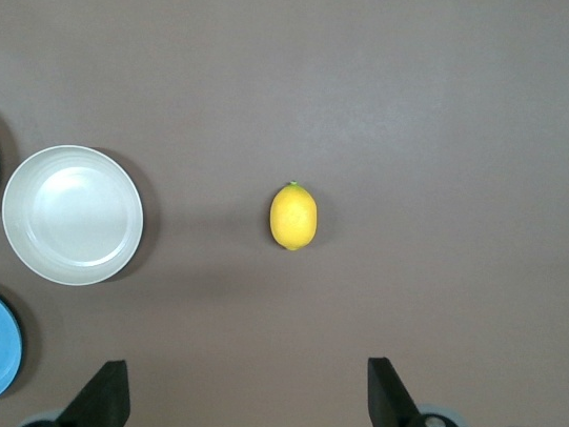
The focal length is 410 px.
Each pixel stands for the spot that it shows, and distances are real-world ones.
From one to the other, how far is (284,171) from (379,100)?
16.4 centimetres

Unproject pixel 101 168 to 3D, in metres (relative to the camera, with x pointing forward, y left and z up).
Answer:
(0.564, 0.257, 0.063)

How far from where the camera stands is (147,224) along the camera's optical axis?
22.99 inches

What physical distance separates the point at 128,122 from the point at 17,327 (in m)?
0.341

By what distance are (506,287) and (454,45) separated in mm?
354

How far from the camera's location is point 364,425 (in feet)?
2.058

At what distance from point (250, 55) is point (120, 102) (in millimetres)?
193

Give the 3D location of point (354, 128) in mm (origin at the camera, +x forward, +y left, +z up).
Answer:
(571, -98, 118)

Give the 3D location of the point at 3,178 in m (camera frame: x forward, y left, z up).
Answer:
(0.572, 0.404, 0.051)

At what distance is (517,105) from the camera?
0.570 m

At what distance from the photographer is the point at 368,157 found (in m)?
0.576

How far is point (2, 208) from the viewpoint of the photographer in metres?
0.553

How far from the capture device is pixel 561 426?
63.1cm

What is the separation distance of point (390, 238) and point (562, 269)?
0.259 meters

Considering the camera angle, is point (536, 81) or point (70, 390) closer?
point (536, 81)

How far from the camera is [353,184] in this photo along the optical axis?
1.906ft

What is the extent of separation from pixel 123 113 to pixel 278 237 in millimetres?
277

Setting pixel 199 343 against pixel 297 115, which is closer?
pixel 297 115

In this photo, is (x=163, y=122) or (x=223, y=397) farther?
(x=223, y=397)

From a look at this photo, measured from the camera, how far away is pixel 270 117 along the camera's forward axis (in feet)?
1.862

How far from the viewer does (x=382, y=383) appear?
12.8 centimetres
